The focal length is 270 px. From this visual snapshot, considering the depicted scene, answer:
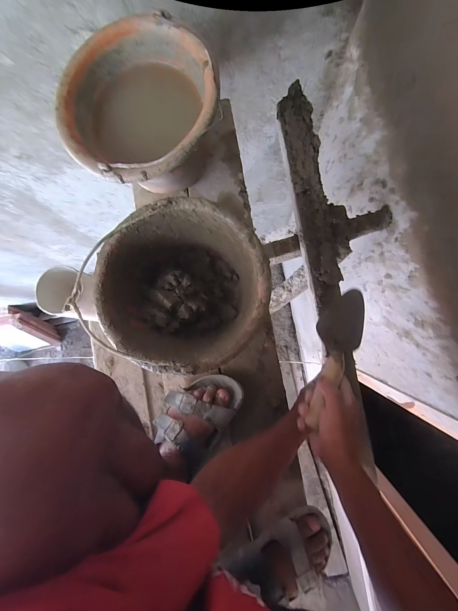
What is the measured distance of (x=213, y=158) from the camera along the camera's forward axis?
55.3 cm

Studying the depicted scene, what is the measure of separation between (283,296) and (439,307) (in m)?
0.335

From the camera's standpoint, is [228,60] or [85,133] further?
[228,60]

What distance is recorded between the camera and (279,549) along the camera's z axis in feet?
1.506

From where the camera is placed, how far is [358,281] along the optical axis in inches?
31.28

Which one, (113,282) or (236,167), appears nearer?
(113,282)

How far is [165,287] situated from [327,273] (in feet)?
1.006

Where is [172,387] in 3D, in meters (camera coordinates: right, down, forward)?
(-0.113, 0.163, 0.530)

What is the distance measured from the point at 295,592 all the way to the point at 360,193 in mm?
836

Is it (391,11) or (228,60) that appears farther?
(228,60)

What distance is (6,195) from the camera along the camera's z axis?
2.911ft

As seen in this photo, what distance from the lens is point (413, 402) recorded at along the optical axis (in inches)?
25.06

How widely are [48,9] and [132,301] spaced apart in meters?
0.493

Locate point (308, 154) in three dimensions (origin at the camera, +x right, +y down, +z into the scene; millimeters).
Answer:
(161, -304, 539)

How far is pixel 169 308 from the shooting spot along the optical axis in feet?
1.450

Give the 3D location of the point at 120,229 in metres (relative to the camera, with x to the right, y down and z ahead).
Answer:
(-0.158, -0.110, 0.388)

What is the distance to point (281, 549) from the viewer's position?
1.504 ft

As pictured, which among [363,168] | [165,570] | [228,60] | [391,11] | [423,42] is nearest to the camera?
[165,570]

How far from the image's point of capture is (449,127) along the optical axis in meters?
0.382

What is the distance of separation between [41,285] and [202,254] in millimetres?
260

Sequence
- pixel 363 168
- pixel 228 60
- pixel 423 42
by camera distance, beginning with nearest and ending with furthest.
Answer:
pixel 423 42
pixel 228 60
pixel 363 168

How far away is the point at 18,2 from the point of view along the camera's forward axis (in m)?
0.417

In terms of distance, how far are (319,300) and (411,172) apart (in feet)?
0.900
